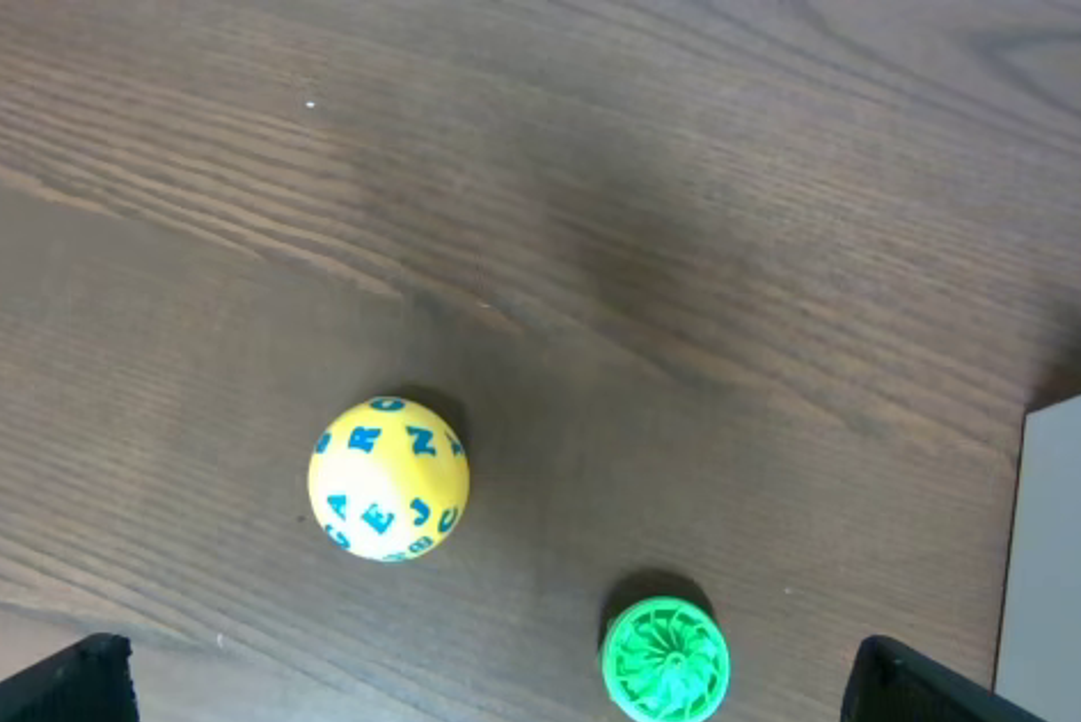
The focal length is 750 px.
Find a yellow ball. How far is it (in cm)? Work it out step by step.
Location: (390, 461)
Edges: (389, 397), (389, 560)
Size in the image = 560 - 397 = 163 px
Actual size ≈ 6.4 cm
Depth = focal length × actual size / size in the image = 750 × 6.4 / 163 = 29.4 cm
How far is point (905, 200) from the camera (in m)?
0.389
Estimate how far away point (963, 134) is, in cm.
40.1
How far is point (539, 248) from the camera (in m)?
0.378
